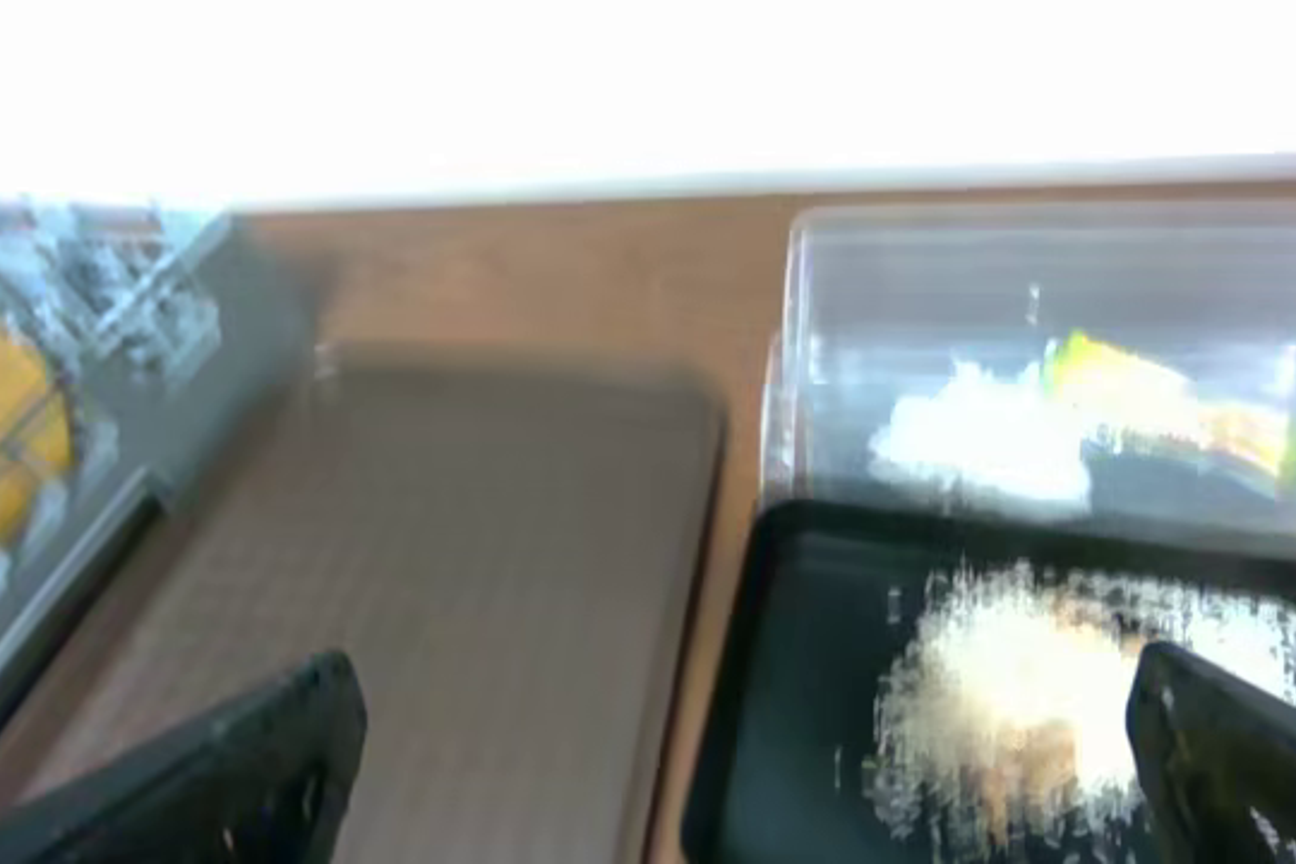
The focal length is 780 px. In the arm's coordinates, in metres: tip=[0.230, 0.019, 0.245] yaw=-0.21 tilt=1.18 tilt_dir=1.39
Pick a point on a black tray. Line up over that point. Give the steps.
Black tray: pixel (776, 807)
Going straight down, the gripper lands: below the image
Error right in the image: about -0.003 m
Error up in the image: about 0.065 m
Image right, in the arm's axes = (cos(yaw), sin(yaw)) = (cos(-0.21), sin(-0.21)) = (0.978, -0.208)
Image up, in the arm's axes = (-sin(yaw), cos(yaw)) = (0.208, 0.978)
Move = error right * image right + error up * image up = -0.003 * (0.978, -0.208) + 0.065 * (0.208, 0.978) = (0.011, 0.064) m
Goal = tip + move = (0.230, 0.019) + (0.011, 0.064) = (0.241, 0.083) m
Distance to move = sqrt(0.011^2 + 0.064^2) = 0.065 m
Lined up already (within 0.02 m)? 0.065 >= 0.02, so no
